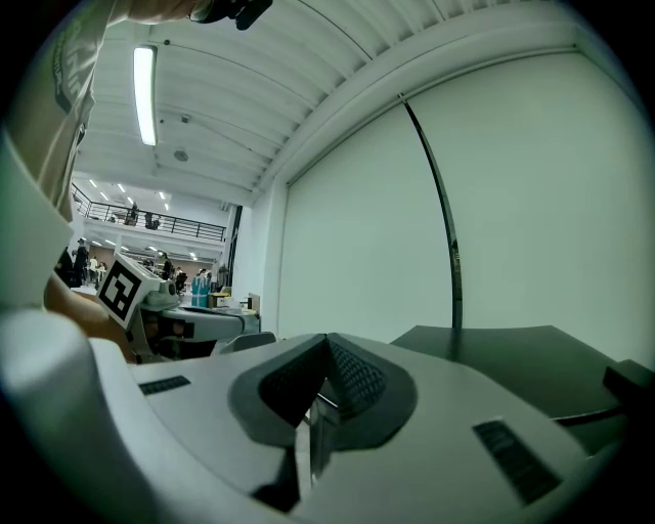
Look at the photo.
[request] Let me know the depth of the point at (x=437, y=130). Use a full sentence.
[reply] The distance between the camera and the point at (x=437, y=130) comes out to 0.67 m.
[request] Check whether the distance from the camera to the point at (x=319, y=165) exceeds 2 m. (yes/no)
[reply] no
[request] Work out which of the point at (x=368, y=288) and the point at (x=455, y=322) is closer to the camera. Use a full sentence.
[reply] Of the point at (x=368, y=288) and the point at (x=455, y=322), the shallower in depth is the point at (x=455, y=322).
